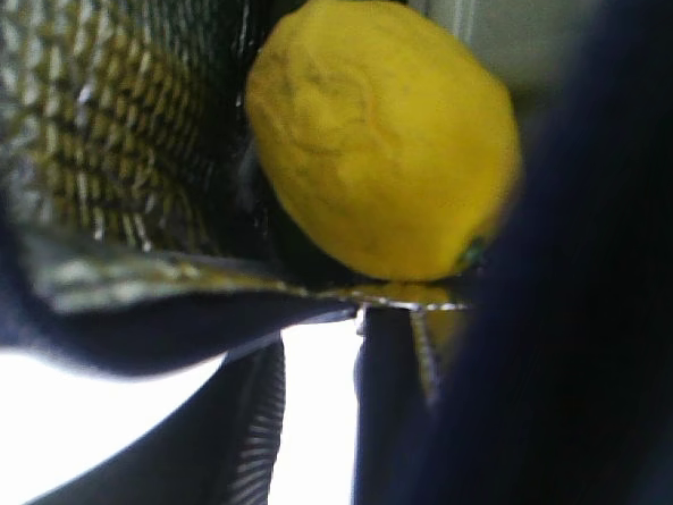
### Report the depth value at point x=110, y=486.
approximately 64 mm

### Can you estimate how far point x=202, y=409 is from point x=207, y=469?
approximately 15 mm

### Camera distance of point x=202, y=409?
approximately 82 mm

